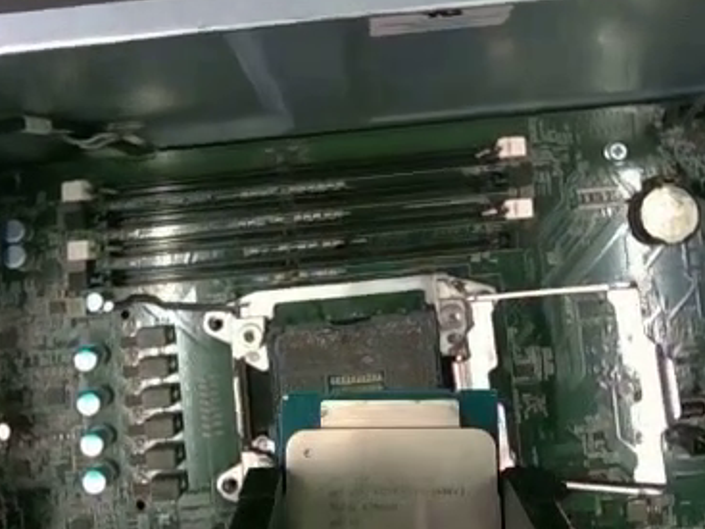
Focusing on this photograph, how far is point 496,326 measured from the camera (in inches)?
10.58

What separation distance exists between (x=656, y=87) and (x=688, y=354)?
0.306 feet

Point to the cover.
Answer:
(634, 362)

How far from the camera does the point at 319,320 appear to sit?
0.267 m

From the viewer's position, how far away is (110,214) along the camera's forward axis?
265 millimetres

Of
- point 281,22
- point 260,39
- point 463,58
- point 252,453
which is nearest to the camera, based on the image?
point 281,22

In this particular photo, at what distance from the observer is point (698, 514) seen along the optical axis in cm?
26.8

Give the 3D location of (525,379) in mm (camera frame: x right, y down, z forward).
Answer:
(60, 40, 269)

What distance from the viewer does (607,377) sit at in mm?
268

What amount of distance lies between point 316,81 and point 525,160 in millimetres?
97

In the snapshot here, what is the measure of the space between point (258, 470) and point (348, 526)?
0.070 feet

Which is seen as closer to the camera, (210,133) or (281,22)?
(281,22)

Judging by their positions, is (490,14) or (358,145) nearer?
(490,14)

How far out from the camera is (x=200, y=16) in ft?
0.397

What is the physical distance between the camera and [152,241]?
268 mm

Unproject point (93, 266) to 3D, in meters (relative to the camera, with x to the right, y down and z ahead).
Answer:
(-0.087, 0.000, 0.256)

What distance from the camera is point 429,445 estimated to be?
158 millimetres

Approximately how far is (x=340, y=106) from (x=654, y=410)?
12.8 centimetres
